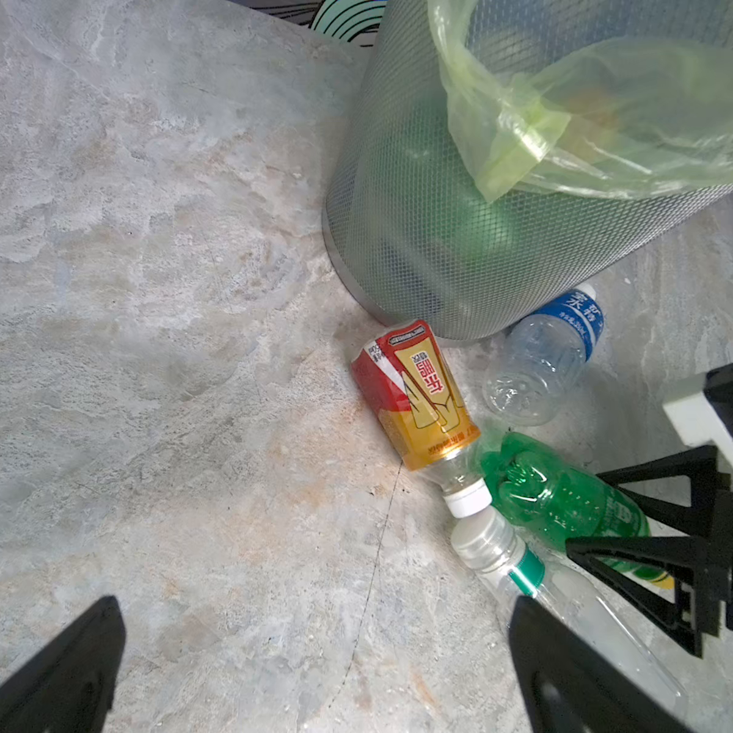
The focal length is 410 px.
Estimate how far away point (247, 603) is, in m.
0.259
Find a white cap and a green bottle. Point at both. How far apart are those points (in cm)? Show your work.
White cap: pixel (469, 499), depth ≈ 28.3 cm
Green bottle: pixel (554, 499), depth ≈ 29.3 cm
Offset across the image ≈ 6.5 cm
Depth offset = 29.3 − 28.3 = 1.0 cm
Total distance = √(offset across the image² + depth offset²) = √(6.5² + 1.0²) = 6.6 cm
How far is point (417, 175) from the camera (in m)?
0.250
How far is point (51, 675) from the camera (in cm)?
6.8
